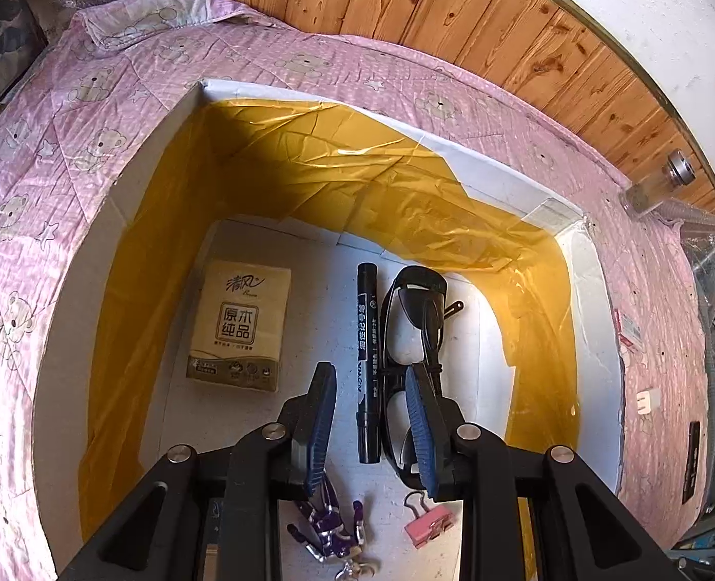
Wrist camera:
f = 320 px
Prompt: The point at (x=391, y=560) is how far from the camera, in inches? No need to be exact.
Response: 6 inches

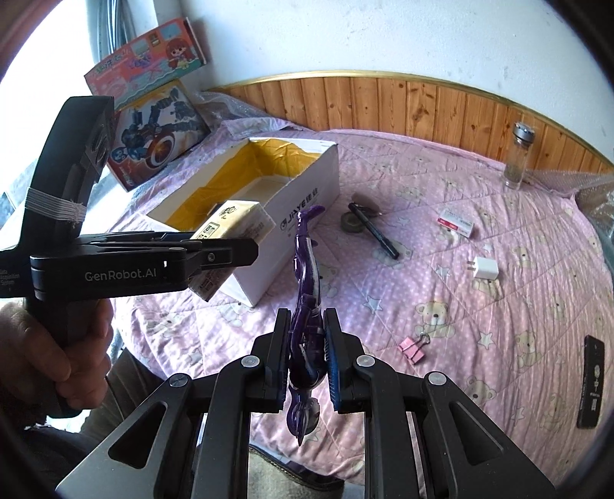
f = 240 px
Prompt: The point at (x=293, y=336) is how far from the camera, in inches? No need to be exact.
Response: 4 inches

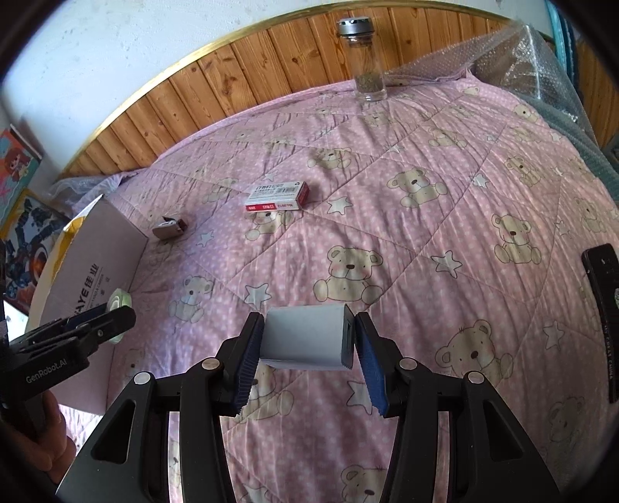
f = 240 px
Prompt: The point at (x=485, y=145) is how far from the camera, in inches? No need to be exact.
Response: 9 inches

